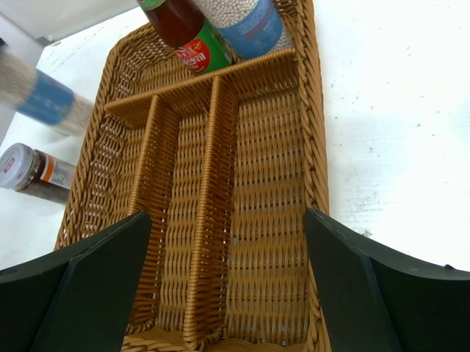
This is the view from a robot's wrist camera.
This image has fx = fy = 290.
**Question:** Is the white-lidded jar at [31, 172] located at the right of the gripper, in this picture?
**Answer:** no

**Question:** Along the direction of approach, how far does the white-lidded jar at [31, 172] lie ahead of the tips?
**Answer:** 161 mm

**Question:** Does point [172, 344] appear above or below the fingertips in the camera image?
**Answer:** below

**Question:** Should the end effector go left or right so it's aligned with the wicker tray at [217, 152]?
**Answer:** left

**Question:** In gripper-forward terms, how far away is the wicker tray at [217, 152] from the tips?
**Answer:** 120 mm

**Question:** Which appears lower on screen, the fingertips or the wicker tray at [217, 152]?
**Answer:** the fingertips

